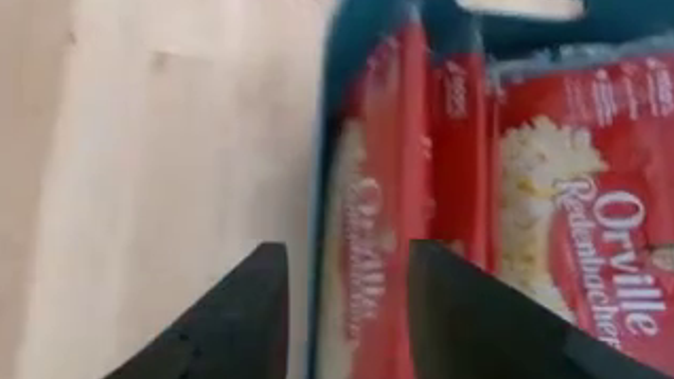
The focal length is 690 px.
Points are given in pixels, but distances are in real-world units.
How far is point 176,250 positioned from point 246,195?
45 mm

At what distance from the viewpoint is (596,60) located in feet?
0.887

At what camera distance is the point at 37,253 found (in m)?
0.331

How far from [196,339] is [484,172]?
193mm

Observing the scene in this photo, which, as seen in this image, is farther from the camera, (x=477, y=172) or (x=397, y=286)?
(x=477, y=172)

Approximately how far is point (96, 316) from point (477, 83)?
0.211 meters

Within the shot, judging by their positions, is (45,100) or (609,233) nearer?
(609,233)

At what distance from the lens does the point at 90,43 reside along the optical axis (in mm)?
356

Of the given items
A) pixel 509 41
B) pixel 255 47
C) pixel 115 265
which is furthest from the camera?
pixel 255 47

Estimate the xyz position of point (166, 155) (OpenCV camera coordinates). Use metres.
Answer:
(-0.090, -0.018, 0.351)

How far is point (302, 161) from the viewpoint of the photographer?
0.363m

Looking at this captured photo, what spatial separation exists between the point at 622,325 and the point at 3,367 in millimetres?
270

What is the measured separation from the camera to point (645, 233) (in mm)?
250

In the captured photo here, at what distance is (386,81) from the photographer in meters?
0.246

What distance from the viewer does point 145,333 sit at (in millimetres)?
333

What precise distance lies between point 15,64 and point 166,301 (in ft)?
0.490

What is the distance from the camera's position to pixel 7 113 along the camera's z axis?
34.2cm

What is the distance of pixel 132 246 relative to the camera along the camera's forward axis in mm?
340

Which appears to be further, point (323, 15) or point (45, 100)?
point (323, 15)

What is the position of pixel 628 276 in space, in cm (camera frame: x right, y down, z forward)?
(10.1, 3.0, 25.1)

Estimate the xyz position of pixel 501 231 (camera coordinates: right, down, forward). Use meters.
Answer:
(0.061, 0.016, 0.266)

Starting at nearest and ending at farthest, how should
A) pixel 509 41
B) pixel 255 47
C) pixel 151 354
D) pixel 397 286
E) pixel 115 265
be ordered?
pixel 151 354, pixel 397 286, pixel 509 41, pixel 115 265, pixel 255 47

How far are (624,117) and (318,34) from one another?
0.177 meters
